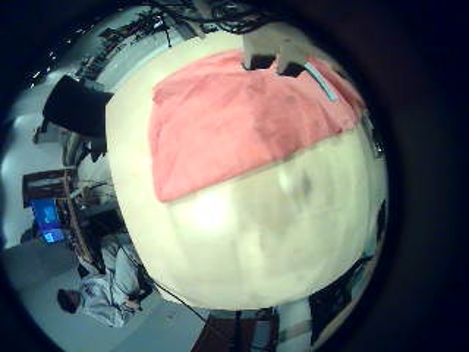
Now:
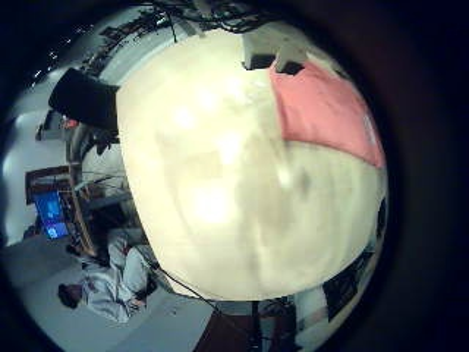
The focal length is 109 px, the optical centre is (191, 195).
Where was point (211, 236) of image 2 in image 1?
[193, 250]
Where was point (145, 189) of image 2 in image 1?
[133, 204]
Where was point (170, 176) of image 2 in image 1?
[154, 194]
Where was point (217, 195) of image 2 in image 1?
[196, 214]
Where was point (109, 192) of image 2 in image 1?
[103, 200]
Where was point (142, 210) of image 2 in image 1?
[131, 223]
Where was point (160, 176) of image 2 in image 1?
[145, 193]
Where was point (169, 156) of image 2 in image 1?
[152, 174]
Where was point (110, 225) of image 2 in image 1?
[105, 231]
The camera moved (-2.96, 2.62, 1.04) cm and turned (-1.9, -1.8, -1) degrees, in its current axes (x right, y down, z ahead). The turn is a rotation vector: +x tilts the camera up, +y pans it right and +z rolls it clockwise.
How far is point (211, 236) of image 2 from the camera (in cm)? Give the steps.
In image 1: (193, 250)
Lens distortion: small
Corrected for the turn = (193, 250) rotated by (1.9, 1.8, 1) degrees = (195, 246)
Parallax in x = 195 - 211 = -16 px
Pixels from centre = 195 - 191 = 4 px
Depth = (focal length * move right - pixels from centre * move ahead) / parallax = (109 * (-2.96) - 4 * 1.04) / (-16) = (-322.64 - 4.16) / (-16) = -326.8 / (-16) = 20.4 cm
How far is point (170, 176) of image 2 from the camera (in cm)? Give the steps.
In image 1: (154, 194)
Lens distortion: small
Corrected for the turn = (154, 194) rotated by (1.9, 1.8, 1) degrees = (158, 190)
Parallax in y = 190 - 176 = 14 px
Pixels from centre = 190 - 195 = -5 px
Depth = (focal length * move down - pixels from centre * move ahead) / parallax = (109 * 2.62 - (-5) * 1.04) / 14 = (285.58 - (-5.2)) / 14 = 290.78 / 14 = 20.8 cm
